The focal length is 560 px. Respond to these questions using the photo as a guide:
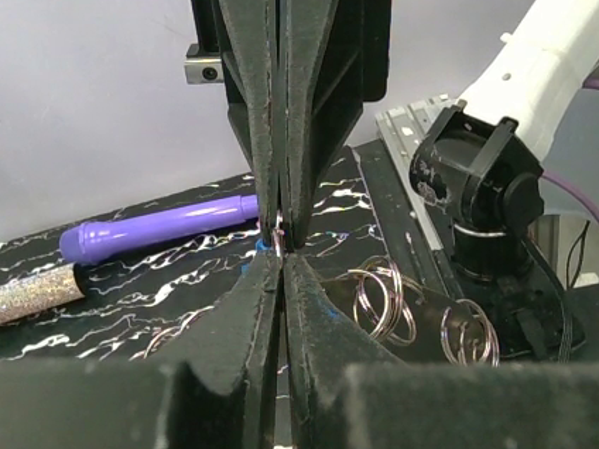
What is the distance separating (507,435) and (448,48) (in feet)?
2.290

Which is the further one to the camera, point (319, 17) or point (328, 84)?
point (328, 84)

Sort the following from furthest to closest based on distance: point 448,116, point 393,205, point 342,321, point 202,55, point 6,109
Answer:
point 6,109 > point 393,205 > point 448,116 > point 202,55 > point 342,321

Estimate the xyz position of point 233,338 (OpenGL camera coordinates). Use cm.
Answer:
(-1.0, -1.8, -8.8)

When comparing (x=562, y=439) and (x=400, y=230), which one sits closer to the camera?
(x=562, y=439)

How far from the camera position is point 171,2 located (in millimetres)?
578

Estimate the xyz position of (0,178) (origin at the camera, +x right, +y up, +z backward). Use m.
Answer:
(-0.389, 0.060, -0.706)

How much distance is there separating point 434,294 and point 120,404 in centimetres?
46.0

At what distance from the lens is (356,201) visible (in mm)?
613

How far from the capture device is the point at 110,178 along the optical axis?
721 mm

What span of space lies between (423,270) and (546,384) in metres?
0.493

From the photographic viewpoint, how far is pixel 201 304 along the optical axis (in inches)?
21.76

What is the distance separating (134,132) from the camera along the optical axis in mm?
678

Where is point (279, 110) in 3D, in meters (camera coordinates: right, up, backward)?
(-0.006, 0.032, -0.156)

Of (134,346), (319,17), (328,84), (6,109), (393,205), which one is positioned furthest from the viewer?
(6,109)

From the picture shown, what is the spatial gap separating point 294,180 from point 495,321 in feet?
1.132

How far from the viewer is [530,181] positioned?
0.393m

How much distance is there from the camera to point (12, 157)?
2.251 feet

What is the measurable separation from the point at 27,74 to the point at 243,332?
2.077ft

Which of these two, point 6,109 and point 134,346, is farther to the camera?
point 6,109

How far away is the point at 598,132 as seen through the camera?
59.3 cm

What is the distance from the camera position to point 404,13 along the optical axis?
63.5 cm
